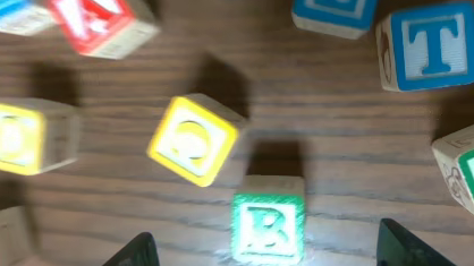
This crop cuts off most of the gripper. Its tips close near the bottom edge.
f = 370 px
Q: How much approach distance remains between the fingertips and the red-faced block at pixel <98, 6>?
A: About 8.7 centimetres
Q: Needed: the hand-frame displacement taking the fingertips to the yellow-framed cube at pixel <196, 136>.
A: 2.5 centimetres to the left, 0.3 centimetres up and 6.5 centimetres forward
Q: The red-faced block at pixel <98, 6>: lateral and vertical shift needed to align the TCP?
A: 6.7 centimetres to the left and 5.2 centimetres up
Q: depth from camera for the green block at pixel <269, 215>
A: About 15.2 centimetres
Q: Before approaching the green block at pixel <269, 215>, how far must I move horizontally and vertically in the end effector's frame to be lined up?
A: 0.5 centimetres to the right and 2.7 centimetres down
